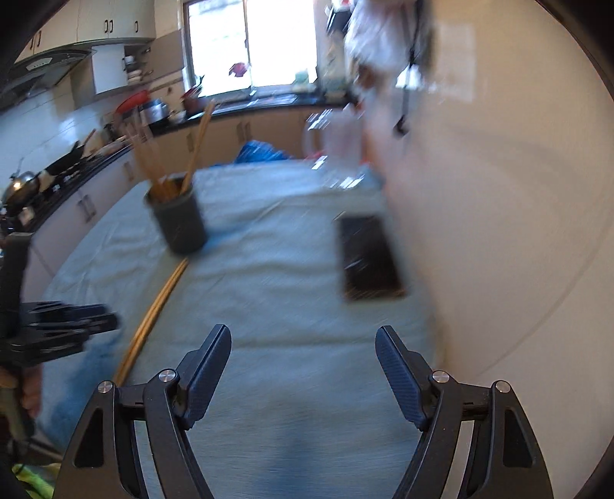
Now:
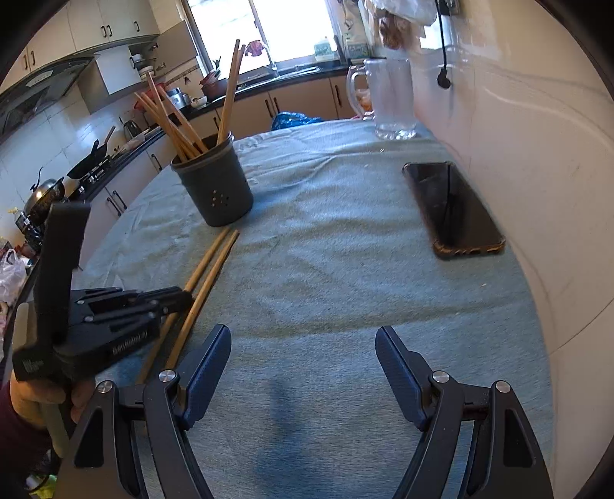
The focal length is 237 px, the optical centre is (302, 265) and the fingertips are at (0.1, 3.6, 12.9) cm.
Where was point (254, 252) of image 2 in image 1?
[204, 282]
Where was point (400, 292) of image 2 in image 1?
[308, 323]
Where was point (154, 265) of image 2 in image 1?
[123, 281]
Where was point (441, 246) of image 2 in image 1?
[349, 290]
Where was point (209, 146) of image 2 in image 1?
[174, 189]
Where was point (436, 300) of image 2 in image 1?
[335, 332]
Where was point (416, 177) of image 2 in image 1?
[344, 228]
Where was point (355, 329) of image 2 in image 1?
[271, 348]
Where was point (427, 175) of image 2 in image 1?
[351, 229]
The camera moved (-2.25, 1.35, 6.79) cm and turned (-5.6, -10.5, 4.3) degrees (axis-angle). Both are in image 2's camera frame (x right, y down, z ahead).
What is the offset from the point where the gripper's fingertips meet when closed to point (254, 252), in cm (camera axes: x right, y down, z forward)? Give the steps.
Match in image 1: (204, 282)
Lens distortion: too large to triangulate
Estimated depth: about 24.1 cm
Right of the camera = (x - centre x) * depth / focal length = (254 - 302) * 24.1 / 237 = -4.9 cm
Down from the camera = (y - centre y) * depth / focal length = (252 - 265) * 24.1 / 237 = -1.3 cm
From the fingertips = (right, down, depth) - fingertips = (-4.9, -1.3, 24.1) - (0.1, 3.6, 12.9) = (-5.0, -4.9, 11.2) cm
Would the fingertips close on that exact spot? no
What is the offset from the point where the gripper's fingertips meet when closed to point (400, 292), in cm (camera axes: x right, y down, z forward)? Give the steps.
Match in image 1: (308, 323)
Lens distortion: too large to triangulate
Estimated depth: about 17.4 cm
Right of the camera: about 7.7 cm
Down from the camera: about 2.1 cm
From the fingertips = (right, down, depth) - fingertips = (7.7, 2.1, 17.4) - (0.1, 3.6, 12.9) = (7.6, -1.5, 4.5) cm
Would the fingertips close on that exact spot? no
